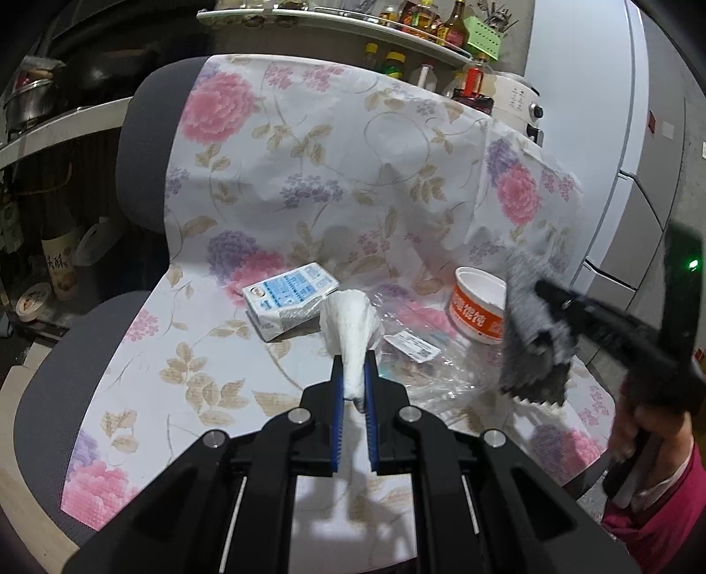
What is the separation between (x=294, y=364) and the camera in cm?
27.8

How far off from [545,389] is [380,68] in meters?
0.830

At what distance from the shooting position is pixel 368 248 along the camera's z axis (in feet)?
1.246

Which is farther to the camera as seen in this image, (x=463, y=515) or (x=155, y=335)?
(x=155, y=335)

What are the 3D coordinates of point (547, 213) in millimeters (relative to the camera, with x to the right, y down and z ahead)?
(378, -163, 409)

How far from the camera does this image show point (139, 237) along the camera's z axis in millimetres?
324

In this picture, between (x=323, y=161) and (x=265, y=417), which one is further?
(x=323, y=161)

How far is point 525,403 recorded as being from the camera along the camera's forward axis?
0.939 feet

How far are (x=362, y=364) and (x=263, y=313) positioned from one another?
0.204 m

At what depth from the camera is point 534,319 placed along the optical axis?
0.174 meters

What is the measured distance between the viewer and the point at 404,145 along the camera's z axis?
0.317 m

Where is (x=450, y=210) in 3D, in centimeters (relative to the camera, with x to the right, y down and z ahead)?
(14.7, -13.1, 37.5)

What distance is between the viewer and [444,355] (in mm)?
336

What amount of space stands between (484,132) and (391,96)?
0.172 m

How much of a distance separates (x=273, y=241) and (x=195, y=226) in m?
0.115

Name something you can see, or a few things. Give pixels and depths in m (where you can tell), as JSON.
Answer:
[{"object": "white tissue", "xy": [351, 326], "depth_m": 0.118}, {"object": "pink sleeve", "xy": [662, 508]}]

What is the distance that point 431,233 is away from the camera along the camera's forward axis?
391mm
